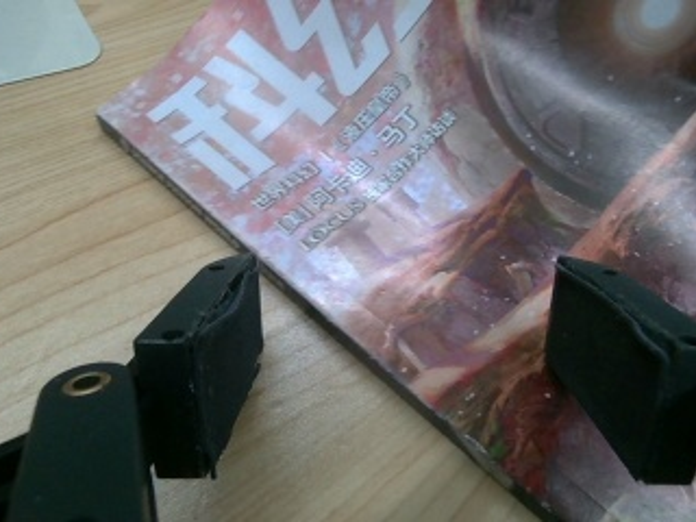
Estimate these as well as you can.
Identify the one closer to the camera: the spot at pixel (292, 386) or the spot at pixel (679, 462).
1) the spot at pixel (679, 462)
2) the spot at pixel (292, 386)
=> 1)
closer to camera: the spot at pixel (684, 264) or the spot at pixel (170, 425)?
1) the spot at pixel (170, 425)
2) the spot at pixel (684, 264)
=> 1)
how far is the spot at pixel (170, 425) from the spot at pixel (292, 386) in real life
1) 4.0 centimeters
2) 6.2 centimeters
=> 1)
